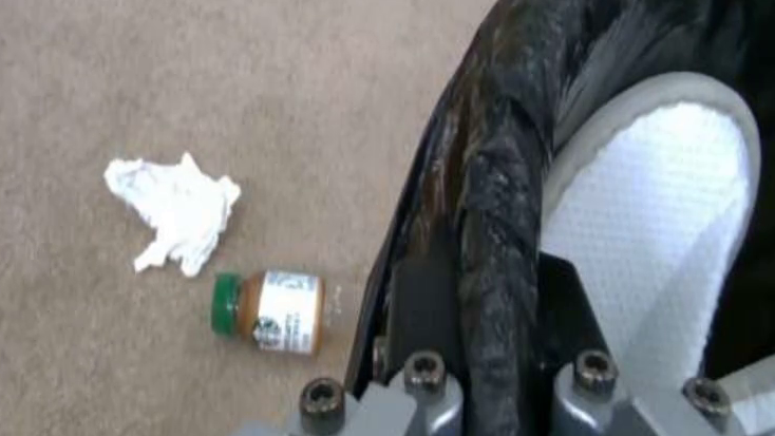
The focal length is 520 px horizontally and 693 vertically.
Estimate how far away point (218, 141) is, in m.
0.56
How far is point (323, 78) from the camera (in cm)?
64.9
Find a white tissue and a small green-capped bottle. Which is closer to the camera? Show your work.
White tissue: at (175, 208), depth ≈ 47.7 cm
Small green-capped bottle: at (272, 310), depth ≈ 43.2 cm
Compare the depths: 43.2 < 47.7
Answer: small green-capped bottle
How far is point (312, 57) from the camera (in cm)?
66.3
